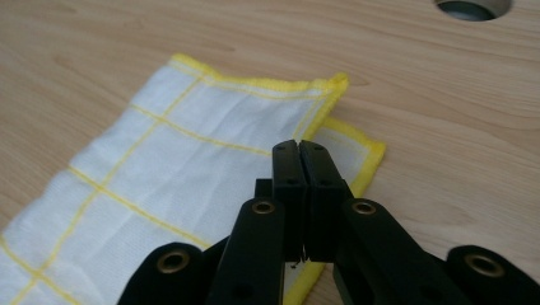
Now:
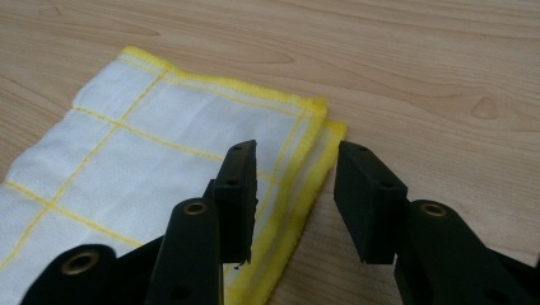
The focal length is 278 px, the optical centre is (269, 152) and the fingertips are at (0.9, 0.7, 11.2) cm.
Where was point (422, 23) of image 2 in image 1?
[503, 52]
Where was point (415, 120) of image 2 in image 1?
[499, 152]
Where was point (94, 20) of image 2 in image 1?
[172, 33]
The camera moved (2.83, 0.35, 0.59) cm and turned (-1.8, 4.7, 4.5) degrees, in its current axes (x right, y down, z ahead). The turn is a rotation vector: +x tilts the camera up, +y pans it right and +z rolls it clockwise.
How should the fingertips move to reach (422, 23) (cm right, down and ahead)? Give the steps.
Match in image 1: (503, 52)
Lens distortion: small
Without the rotation = (503, 52) rotated by (1.8, -4.7, -4.5) degrees = (461, 32)
Shift in x = 461 − 422 = 39 px
Pixels from centre = 461 − 269 = 192 px
Depth = (focal length × move right − pixels from centre × move ahead) / shift = (278 × 2.83 − 192 × 0.59) / 39 = (786.74 − 113.28) / 39 = 673.46 / 39 = 17.3 cm
Right of the camera = (x − centre x) × depth / focal length = (422 − 269) × 17.3 / 278 = 9.5 cm
Down from the camera = (y − centre y) × depth / focal length = (23 − 152) × 17.3 / 278 = -8.0 cm
Offset = (right, down, depth) − fingertips = (9.5, -8.0, 17.3) − (0.9, 0.7, 11.2) = (8.6, -8.7, 6.1) cm
Between the fingers? no
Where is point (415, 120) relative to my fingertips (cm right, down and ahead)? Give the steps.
Match in image 1: (499, 152)
Lens distortion: small
Without the rotation = (499, 152) rotated by (1.8, -4.7, -4.5) degrees = (462, 127)
Shift in x = 462 − 415 = 47 px
Pixels from centre = 462 − 269 = 193 px
Depth = (focal length × move right − pixels from centre × move ahead) / shift = (278 × 2.83 − 193 × 0.59) / 47 = (786.74 − 113.87) / 47 = 672.87 / 47 = 14.3 cm
Right of the camera = (x − centre x) × depth / focal length = (415 − 269) × 14.3 / 278 = 7.5 cm
Down from the camera = (y − centre y) × depth / focal length = (120 − 152) × 14.3 / 278 = -1.6 cm
Offset = (right, down, depth) − fingertips = (7.5, -1.6, 14.3) − (0.9, 0.7, 11.2) = (6.6, -2.3, 3.1) cm
Between the fingers? no
